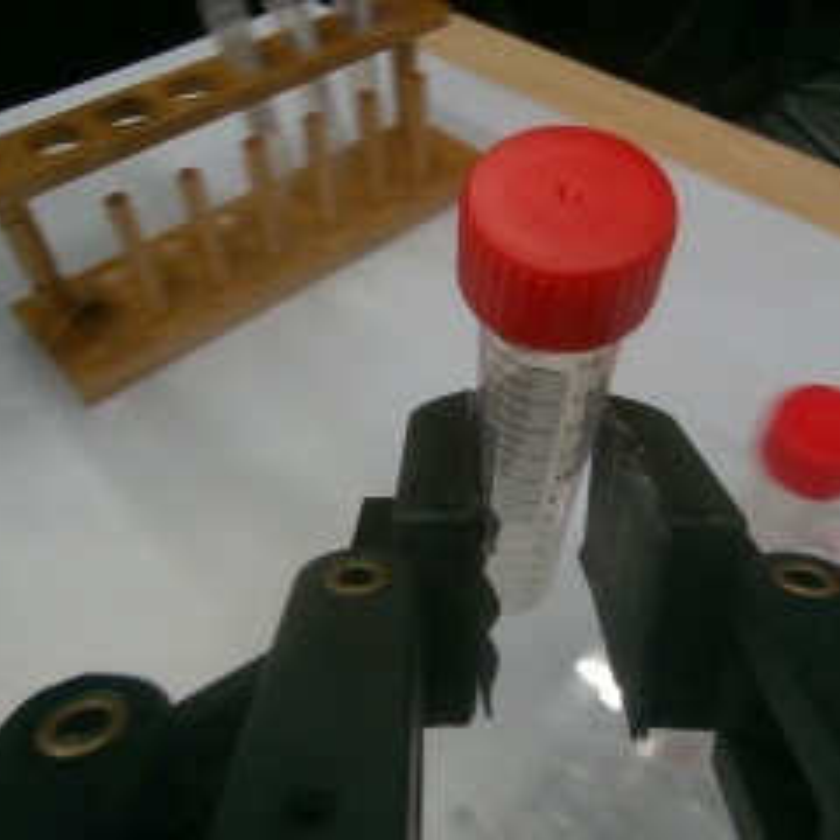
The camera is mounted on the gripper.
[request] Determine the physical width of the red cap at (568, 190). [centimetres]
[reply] 1.6 centimetres
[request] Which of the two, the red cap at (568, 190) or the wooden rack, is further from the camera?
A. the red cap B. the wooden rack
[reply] B
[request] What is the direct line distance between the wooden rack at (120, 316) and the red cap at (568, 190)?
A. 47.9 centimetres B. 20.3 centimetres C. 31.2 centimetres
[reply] C
